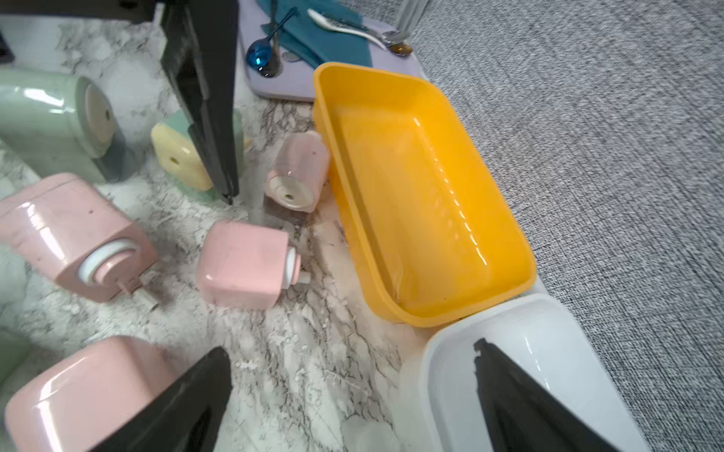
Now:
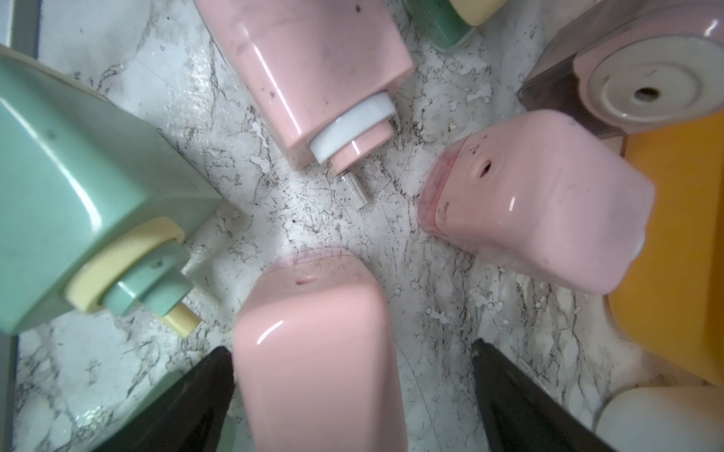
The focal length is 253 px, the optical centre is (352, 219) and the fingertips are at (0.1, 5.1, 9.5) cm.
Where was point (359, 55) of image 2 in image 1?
[94, 228]
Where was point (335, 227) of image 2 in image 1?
[143, 331]
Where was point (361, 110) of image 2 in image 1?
[103, 249]
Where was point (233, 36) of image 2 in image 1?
[15, 239]
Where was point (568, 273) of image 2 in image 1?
[253, 288]
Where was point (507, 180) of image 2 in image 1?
[202, 256]
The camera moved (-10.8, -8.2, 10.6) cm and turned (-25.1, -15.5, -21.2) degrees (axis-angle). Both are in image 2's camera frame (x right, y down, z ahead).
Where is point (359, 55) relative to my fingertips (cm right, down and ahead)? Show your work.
In image 1: (94, 228)
Lens distortion: small
Corrected for the turn = (94, 228) rotated by (25.1, 15.5, 21.2) degrees = (211, 43)
Parallax in x = 211 − 359 = -148 px
Pixels from centre = 211 − 352 = -141 px
Depth = (focal length × move right − pixels from centre × move ahead) ÷ parallax = (253 × (-10.8) − (-141) × 10.6) ÷ (-148) = (-2732.4 − (-1494.6)) ÷ (-148) = -1237.8 ÷ (-148) = 8.4 cm
Right of the camera ≈ 0.2 cm
Down from the camera ≈ -5.1 cm
From the fingertips = (right, down, depth) − fingertips = (0.2, -5.1, 8.4) − (0.1, 5.1, 9.5) = (0.1, -10.2, -1.1) cm
Between the fingers? no
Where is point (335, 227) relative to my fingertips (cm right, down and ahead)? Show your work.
In image 1: (143, 331)
Lens distortion: small
Corrected for the turn = (143, 331) rotated by (25.1, 15.5, 21.2) degrees = (240, 152)
Parallax in x = 240 − 335 = -95 px
Pixels from centre = 240 − 352 = -112 px
Depth = (focal length × move right − pixels from centre × move ahead) ÷ parallax = (253 × (-10.8) − (-112) × 10.6) ÷ (-95) = (-2732.4 − (-1187.2)) ÷ (-95) = -1545.2 ÷ (-95) = 16.3 cm
Right of the camera = (x − centre x) × depth ÷ focal length = (335 − 352) × 16.3 ÷ 253 = -1.1 cm
Down from the camera = (y − centre y) × depth ÷ focal length = (227 − 219) × 16.3 ÷ 253 = 0.5 cm
From the fingertips = (right, down, depth) − fingertips = (-1.1, 0.5, 16.3) − (0.1, 5.1, 9.5) = (-1.2, -4.6, 6.8) cm
Between the fingers? no
